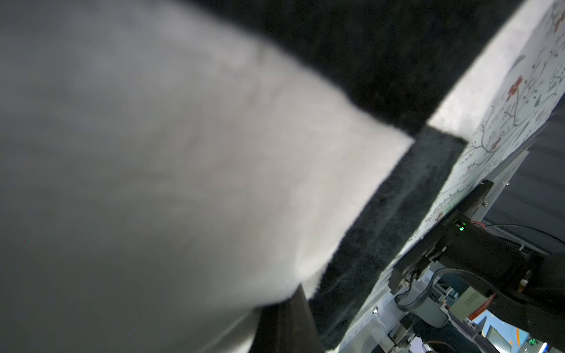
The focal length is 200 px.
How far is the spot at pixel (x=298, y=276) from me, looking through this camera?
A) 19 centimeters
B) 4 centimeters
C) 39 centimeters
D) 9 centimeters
D
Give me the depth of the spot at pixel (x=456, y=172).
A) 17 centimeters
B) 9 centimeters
A
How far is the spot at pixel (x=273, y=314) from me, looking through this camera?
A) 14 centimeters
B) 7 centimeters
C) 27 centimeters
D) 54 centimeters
B
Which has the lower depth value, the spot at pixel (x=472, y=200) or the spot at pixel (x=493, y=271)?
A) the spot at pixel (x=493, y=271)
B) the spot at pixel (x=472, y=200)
A
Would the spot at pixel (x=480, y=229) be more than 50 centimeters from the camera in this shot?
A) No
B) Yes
A
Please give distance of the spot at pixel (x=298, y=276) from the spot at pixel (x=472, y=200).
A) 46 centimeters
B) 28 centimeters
B
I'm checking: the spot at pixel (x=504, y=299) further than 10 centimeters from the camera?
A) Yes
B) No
A
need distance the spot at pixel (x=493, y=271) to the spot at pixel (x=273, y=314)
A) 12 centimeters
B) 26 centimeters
B
